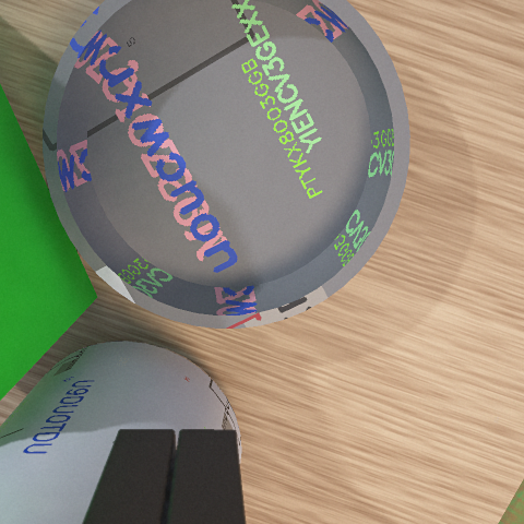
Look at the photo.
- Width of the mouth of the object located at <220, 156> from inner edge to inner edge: 4 inches
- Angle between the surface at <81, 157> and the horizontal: 66 deg
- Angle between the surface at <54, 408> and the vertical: 0 deg
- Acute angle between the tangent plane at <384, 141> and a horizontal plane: 76 deg
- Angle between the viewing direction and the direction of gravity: 15 deg
